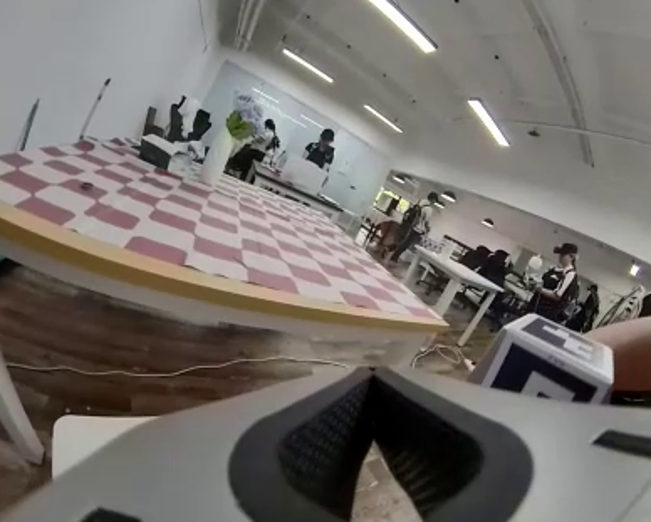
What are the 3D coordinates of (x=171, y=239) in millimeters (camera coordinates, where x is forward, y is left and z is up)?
(375, 241, 32)

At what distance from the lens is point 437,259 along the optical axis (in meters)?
1.986

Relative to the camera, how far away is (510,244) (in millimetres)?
3920

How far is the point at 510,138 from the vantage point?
3.576 meters

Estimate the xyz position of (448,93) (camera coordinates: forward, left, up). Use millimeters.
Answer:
(3492, -2037, 2864)

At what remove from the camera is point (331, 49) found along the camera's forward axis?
368.2 centimetres

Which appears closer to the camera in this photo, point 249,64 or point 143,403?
point 143,403

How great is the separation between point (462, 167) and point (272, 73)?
12.850 ft

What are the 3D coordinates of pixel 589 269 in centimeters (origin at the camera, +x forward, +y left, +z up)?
(295.3, -437.5, -21.2)

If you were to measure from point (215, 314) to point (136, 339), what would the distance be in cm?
91.7

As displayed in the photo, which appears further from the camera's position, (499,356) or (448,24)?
(448,24)

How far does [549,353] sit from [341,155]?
485.7cm

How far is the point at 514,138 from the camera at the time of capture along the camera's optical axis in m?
3.545

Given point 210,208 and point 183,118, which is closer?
point 210,208

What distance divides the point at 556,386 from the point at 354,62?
5.356 m

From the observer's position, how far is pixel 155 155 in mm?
643

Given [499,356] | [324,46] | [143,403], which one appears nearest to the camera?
[499,356]

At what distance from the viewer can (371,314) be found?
17.88 inches

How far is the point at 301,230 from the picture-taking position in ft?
2.545

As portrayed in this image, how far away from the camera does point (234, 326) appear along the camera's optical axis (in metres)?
1.321

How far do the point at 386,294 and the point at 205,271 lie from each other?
400 millimetres

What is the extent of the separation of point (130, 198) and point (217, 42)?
4571mm

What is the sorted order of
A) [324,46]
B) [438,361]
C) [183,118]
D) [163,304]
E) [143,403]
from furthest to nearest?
[324,46], [183,118], [438,361], [143,403], [163,304]
